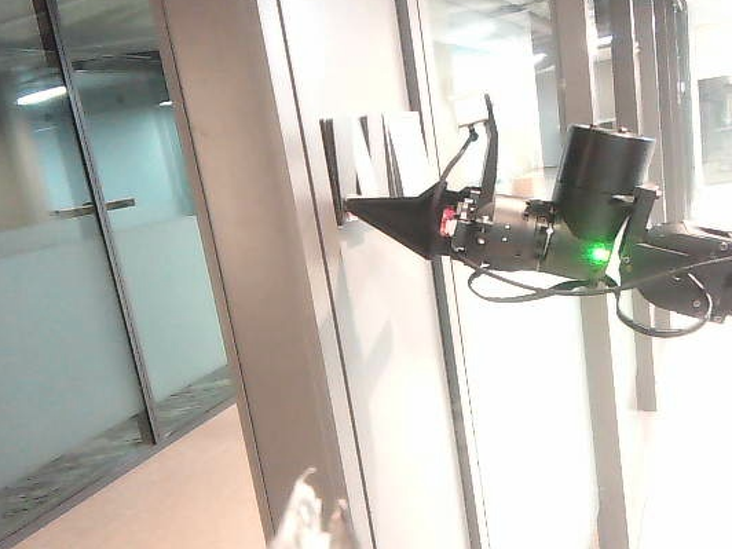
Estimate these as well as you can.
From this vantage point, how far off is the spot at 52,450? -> About 9.4 feet.
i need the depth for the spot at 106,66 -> About 10.6 feet.
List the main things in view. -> Robot arm, glass panels, door handle, metal frames, cables, floor
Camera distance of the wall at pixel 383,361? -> About 1.9 feet.
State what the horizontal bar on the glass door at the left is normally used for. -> It is used as a handle for pulling or pushing the door open.
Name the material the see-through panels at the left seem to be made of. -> Glass, partly frosted
